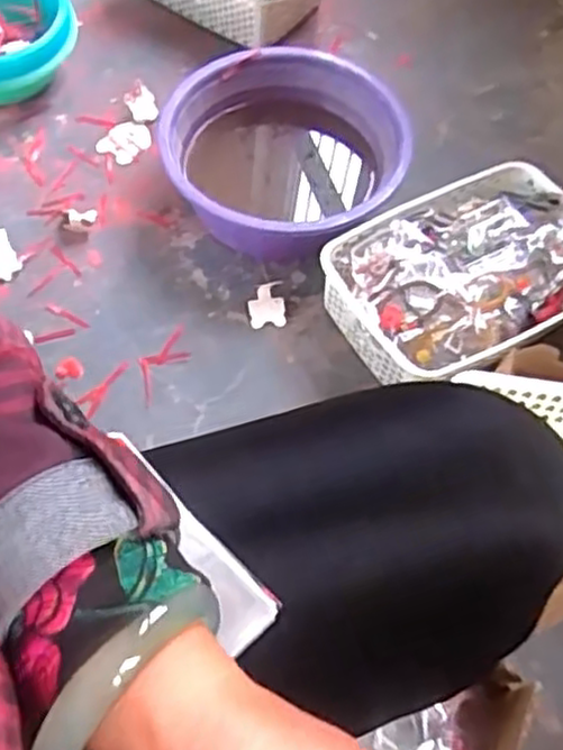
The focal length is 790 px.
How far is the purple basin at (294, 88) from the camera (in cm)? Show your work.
Endpoints: (155, 143), (414, 143)
Physical size ≈ 31.8 cm
Size in the image = 414 − 155 = 259 px
Distance = focal length × physical size ÷ size in the image = 790 × 31.8 ÷ 259 = 97.0 cm
